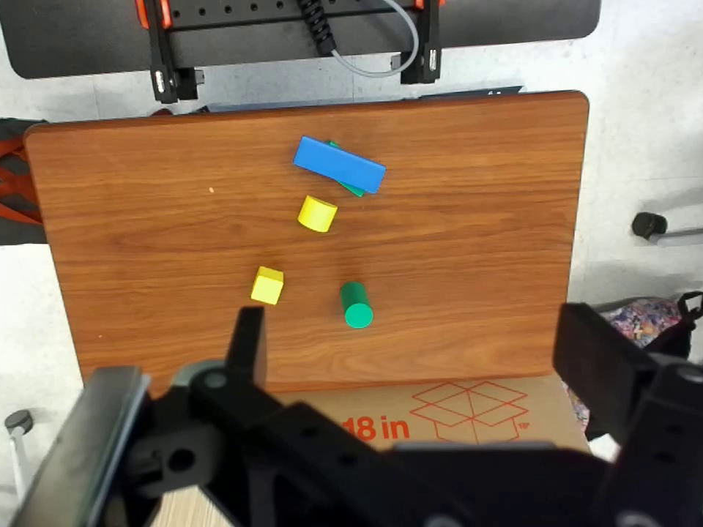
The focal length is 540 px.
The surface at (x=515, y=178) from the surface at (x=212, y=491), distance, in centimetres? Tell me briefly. Close to 53 cm.
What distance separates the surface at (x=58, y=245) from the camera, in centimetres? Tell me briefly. Roughly 59 cm from the viewpoint.
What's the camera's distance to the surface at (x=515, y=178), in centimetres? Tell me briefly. I'd estimate 58 cm.
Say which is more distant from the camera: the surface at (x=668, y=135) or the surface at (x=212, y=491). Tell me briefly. It's the surface at (x=668, y=135).
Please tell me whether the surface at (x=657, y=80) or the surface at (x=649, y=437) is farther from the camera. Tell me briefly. The farther one is the surface at (x=657, y=80).
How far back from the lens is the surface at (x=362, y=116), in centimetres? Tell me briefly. Around 55 cm.
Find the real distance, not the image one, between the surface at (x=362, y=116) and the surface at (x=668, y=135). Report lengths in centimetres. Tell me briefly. Roughly 107 cm.
